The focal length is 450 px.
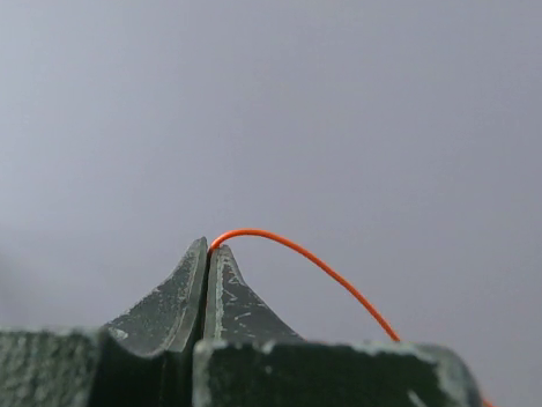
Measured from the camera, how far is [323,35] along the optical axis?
2.152 ft

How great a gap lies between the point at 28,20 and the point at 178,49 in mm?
227

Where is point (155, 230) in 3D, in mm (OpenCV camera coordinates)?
(-177, 41, 679)

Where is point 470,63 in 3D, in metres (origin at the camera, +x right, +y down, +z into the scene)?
(0.281, -0.199, 0.658)

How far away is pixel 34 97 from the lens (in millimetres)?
644

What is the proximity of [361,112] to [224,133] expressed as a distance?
20.2cm

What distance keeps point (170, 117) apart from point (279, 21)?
21.0 cm

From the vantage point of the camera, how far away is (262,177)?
26.75 inches

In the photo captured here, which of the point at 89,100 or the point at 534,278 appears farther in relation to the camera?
the point at 534,278

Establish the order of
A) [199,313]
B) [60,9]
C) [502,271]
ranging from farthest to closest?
[502,271]
[60,9]
[199,313]

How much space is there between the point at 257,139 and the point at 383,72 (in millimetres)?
205

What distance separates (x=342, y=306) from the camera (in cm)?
72.3

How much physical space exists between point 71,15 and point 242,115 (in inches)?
11.41

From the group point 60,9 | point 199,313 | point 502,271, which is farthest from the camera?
point 502,271

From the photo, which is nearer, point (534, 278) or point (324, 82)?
point (324, 82)

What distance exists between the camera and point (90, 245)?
26.71 inches

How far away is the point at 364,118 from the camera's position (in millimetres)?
673

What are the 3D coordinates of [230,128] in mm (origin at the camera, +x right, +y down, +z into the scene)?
(-61, -110, 667)

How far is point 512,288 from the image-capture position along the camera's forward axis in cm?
72.1

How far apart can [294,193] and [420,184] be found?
18.7cm

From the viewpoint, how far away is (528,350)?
73.9 cm

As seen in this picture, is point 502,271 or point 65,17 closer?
point 65,17

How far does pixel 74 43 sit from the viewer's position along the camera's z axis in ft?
2.091
